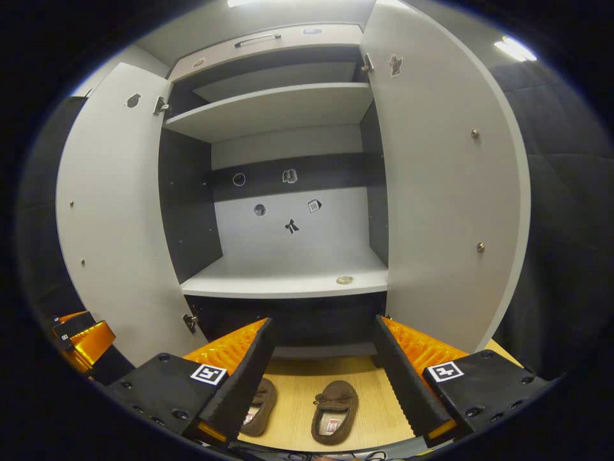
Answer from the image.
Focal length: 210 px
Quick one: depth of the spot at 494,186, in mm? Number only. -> 99
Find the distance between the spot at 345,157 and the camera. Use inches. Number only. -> 22.8
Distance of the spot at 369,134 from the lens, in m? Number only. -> 0.452
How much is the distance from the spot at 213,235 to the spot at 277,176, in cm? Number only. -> 29.6
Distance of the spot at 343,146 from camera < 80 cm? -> yes
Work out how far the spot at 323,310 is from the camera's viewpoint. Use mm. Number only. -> 566
